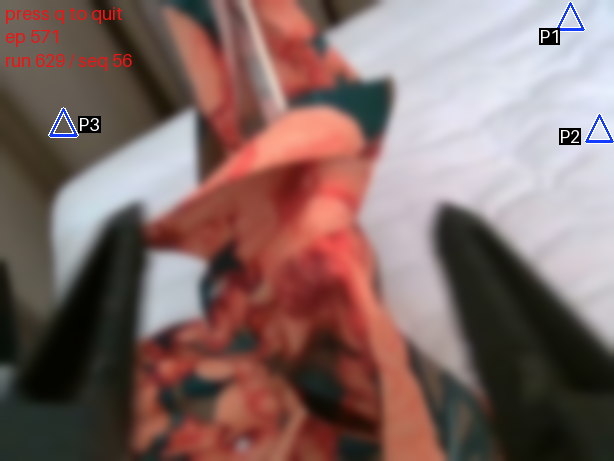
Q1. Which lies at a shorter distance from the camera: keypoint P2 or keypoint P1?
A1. keypoint P2

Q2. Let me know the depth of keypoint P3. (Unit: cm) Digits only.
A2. 119.9

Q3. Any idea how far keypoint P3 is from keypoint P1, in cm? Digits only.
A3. 95.4

